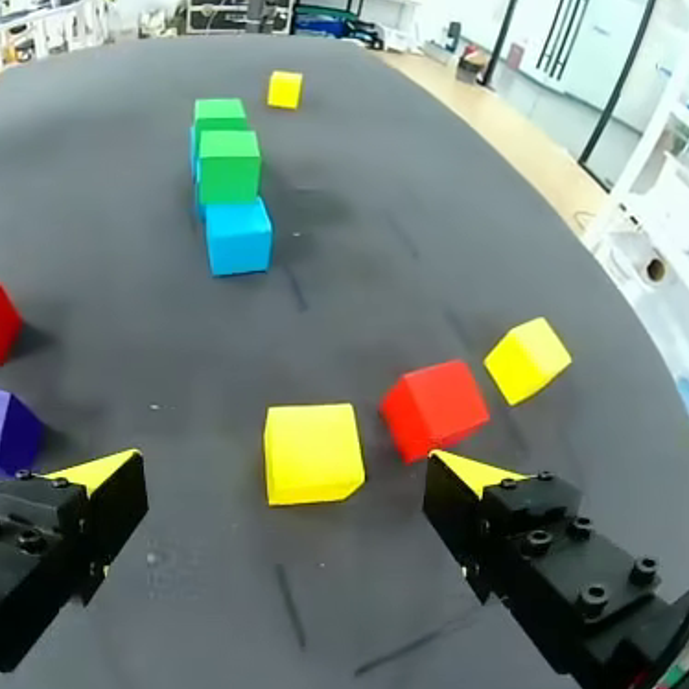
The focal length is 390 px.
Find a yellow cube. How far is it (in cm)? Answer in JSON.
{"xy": [310, 443], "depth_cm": 12.7}
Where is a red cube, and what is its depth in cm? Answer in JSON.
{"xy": [432, 408], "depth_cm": 14.1}
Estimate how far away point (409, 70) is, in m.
3.212
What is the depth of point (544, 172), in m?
2.279
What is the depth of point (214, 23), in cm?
269.3
